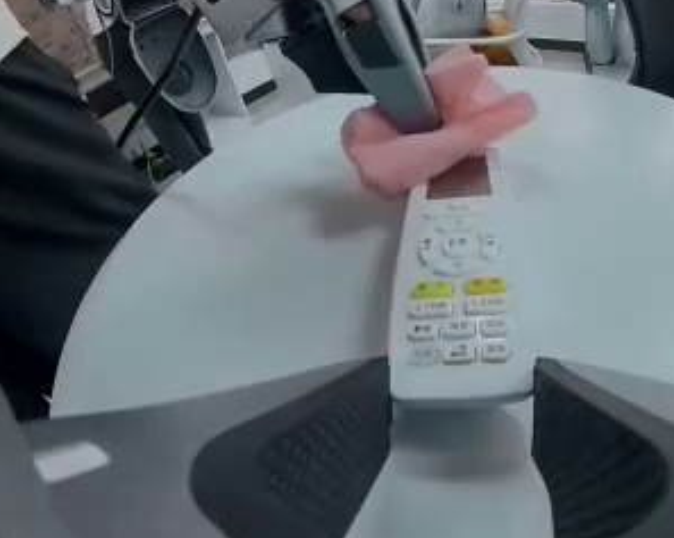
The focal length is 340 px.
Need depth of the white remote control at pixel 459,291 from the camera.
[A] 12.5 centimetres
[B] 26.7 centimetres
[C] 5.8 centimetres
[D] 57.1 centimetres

[A] 12.5 centimetres

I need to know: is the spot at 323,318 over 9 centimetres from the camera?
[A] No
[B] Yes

[B] Yes

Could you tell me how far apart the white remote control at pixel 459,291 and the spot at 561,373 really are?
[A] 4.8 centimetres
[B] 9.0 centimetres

[A] 4.8 centimetres

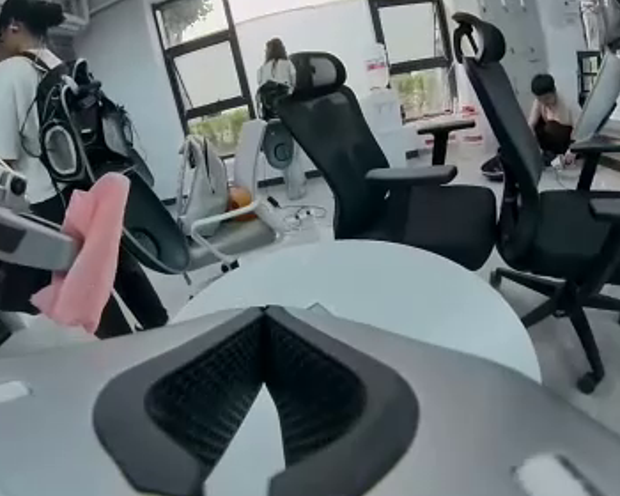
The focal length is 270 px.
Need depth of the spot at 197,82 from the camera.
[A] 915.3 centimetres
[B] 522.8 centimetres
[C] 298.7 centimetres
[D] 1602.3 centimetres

[C] 298.7 centimetres

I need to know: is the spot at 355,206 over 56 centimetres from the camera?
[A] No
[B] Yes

[B] Yes

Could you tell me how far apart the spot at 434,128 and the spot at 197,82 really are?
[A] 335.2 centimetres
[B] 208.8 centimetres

[A] 335.2 centimetres

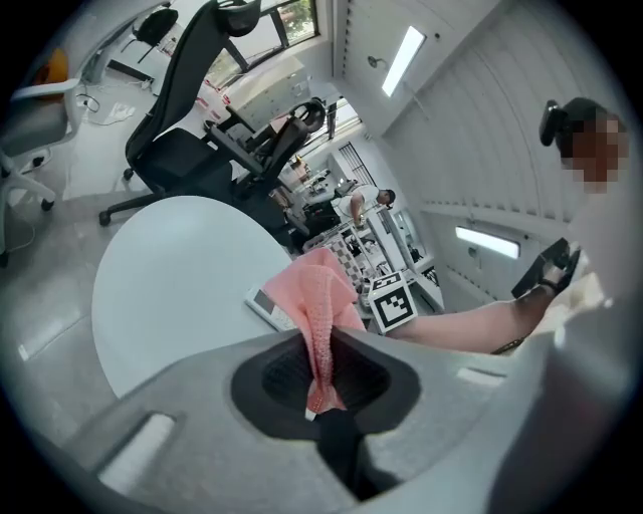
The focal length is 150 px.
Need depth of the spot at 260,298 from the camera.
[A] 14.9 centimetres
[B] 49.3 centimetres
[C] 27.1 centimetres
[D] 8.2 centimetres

[C] 27.1 centimetres

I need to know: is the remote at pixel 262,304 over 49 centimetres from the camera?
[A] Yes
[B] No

[B] No

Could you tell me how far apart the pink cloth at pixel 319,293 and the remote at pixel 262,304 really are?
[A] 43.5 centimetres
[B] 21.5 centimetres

[B] 21.5 centimetres

